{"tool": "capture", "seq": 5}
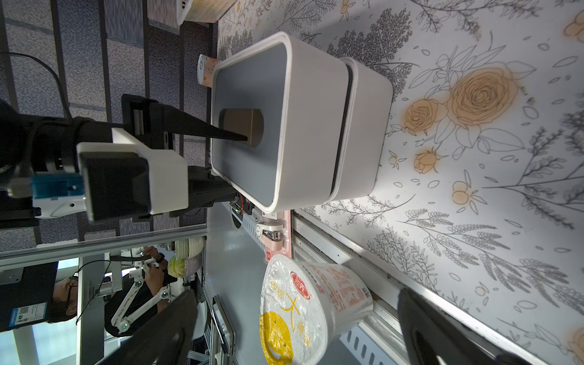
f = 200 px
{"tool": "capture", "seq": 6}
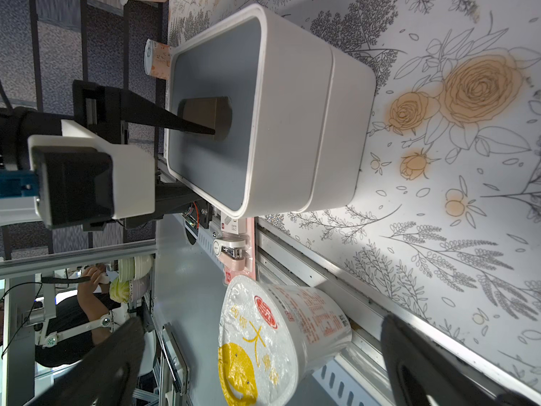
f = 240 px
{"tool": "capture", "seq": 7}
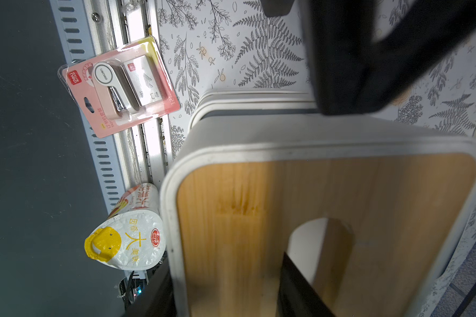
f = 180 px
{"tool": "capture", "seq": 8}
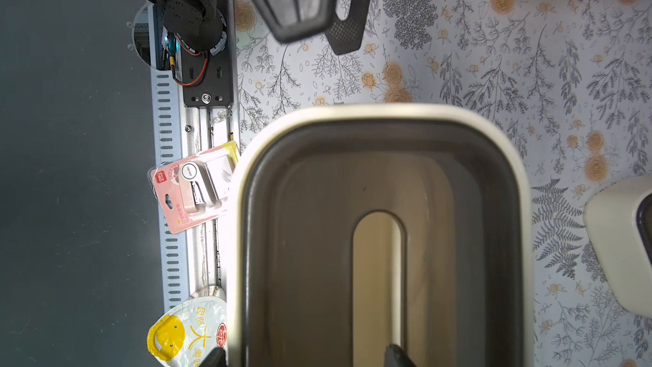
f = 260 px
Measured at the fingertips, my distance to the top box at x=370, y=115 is 8.8 cm.
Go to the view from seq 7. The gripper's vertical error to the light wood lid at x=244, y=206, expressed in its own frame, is 4.4 cm up.
